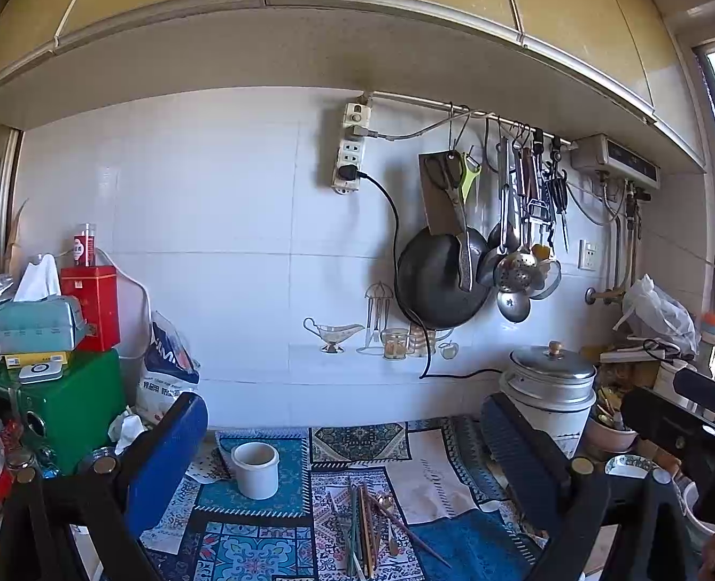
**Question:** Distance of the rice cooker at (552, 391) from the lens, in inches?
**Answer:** around 22.8 inches

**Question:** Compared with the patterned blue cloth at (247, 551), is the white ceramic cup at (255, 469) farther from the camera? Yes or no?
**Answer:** yes

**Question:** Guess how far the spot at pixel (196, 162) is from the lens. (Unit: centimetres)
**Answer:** around 62.3 centimetres

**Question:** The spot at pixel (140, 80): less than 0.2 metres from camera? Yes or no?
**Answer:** no

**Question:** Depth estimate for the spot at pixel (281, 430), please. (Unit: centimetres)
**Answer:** around 72.0 centimetres

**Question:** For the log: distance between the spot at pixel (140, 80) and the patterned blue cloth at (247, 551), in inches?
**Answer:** around 37.0 inches

